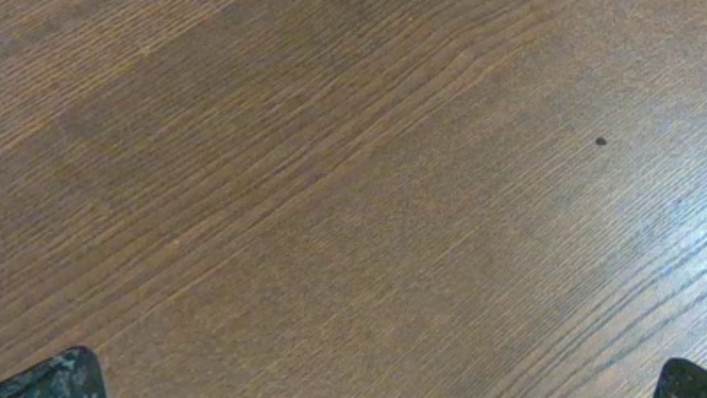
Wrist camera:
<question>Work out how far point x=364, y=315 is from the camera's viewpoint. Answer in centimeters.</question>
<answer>approx. 28 cm</answer>
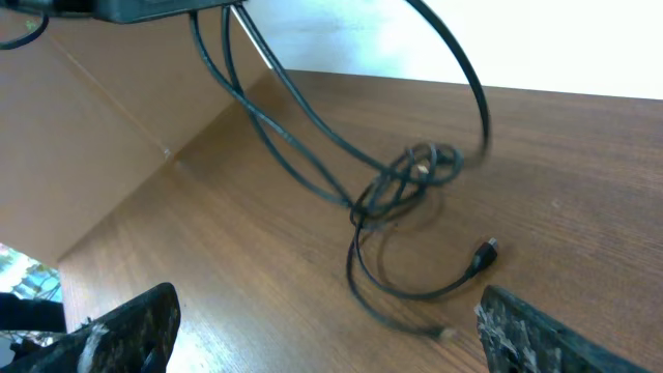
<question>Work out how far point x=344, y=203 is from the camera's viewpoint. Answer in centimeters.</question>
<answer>approx. 54 cm</answer>
